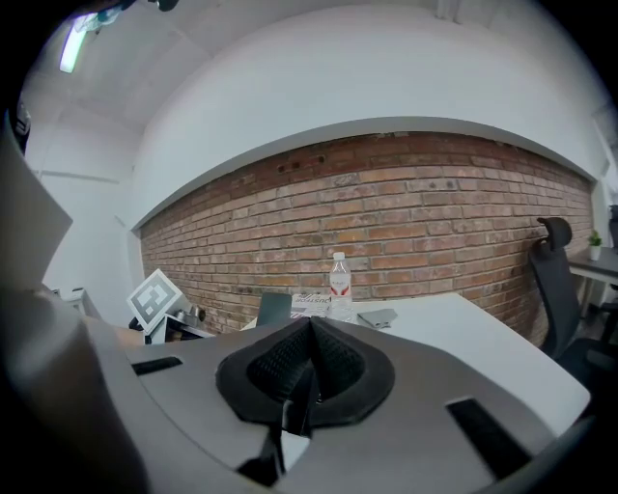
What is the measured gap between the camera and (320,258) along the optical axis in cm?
61.5

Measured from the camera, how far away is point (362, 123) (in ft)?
1.392

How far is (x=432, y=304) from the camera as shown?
1.399ft

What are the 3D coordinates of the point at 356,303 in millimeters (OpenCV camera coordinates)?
(194, 238, 567)

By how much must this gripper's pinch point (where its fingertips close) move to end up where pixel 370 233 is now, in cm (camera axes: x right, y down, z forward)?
(24.5, -10.0, 44.5)

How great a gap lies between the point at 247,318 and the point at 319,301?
495 mm

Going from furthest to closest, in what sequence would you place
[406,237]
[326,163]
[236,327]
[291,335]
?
[236,327]
[326,163]
[406,237]
[291,335]

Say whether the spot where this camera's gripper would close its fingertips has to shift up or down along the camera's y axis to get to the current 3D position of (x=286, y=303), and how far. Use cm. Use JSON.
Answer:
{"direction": "down", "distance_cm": 3.1}

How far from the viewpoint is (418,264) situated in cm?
49.9

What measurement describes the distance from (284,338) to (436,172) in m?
0.749

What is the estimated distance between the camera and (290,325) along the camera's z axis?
95mm

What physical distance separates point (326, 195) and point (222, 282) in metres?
0.773

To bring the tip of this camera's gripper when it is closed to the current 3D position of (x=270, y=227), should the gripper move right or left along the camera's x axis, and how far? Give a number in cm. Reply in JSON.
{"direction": "left", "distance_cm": 17.9}

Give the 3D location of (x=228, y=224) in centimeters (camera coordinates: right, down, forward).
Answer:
(-46.1, -12.3, 75.9)

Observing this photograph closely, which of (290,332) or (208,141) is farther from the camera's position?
(208,141)

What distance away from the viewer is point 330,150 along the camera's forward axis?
57.4 centimetres

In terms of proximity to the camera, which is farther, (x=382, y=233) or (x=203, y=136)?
(x=203, y=136)

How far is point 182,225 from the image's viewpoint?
92.0cm

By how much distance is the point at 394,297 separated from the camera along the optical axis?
53.2 cm

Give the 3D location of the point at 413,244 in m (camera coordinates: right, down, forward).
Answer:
(0.406, -0.005, 0.503)

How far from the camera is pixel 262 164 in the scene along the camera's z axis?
67.6cm

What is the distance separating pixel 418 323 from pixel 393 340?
43.5 centimetres

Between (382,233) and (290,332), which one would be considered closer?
(290,332)

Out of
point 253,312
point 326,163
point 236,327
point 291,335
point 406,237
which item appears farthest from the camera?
point 236,327

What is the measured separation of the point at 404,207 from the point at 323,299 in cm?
48.3

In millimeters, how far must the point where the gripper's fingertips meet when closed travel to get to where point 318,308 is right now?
416

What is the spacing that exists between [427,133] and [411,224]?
1.412ft
